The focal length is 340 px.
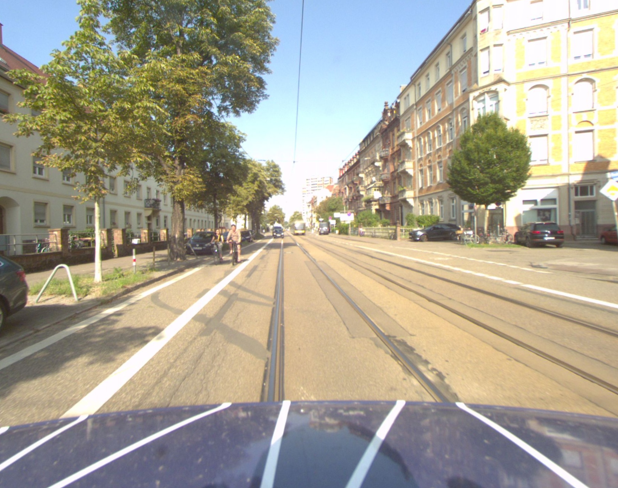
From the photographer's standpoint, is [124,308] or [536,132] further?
[536,132]

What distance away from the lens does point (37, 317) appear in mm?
6477

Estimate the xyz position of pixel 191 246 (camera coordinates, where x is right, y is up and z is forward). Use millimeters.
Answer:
(-7092, -165, 19795)

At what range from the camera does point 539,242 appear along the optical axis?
21.9m

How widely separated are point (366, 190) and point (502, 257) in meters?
53.5

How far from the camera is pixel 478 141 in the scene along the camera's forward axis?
23.4 metres

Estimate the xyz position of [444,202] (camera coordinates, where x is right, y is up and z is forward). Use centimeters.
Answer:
(1403, 442, 3642)

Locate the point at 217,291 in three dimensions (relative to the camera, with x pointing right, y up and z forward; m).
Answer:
(-2.50, -1.26, 8.97)

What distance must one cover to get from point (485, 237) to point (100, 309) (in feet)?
80.0

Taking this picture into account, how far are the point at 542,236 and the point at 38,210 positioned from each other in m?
31.2

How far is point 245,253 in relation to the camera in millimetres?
22775

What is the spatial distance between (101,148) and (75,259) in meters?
7.24

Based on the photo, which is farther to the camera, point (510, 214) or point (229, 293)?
point (510, 214)

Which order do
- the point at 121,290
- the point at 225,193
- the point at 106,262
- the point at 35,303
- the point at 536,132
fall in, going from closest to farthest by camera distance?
the point at 35,303 → the point at 121,290 → the point at 106,262 → the point at 225,193 → the point at 536,132

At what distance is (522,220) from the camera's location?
28019mm

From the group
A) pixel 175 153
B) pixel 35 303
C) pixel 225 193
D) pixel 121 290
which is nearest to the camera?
pixel 35 303

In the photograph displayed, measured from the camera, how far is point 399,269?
13.0 metres

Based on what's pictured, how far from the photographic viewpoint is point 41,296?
303 inches

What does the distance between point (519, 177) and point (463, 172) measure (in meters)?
3.34

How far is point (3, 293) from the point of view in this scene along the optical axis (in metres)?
4.95

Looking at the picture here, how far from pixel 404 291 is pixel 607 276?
680 cm

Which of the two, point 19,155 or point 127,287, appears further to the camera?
point 19,155

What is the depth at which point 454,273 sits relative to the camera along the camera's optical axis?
11694 millimetres
